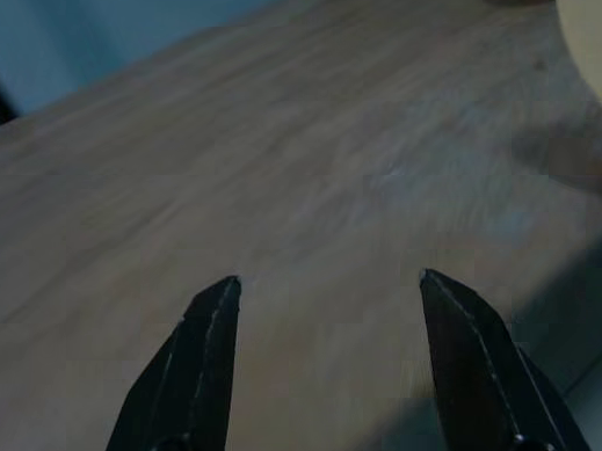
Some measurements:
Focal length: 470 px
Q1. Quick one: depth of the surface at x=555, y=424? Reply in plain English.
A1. From the viewpoint of this photo, the surface at x=555, y=424 is 6.7 cm away.

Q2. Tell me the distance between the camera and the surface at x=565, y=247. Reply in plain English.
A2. The distance between the lens and the surface at x=565, y=247 is 19.0 cm.

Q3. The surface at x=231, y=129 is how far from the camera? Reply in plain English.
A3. The surface at x=231, y=129 sits 37.7 cm from the camera.

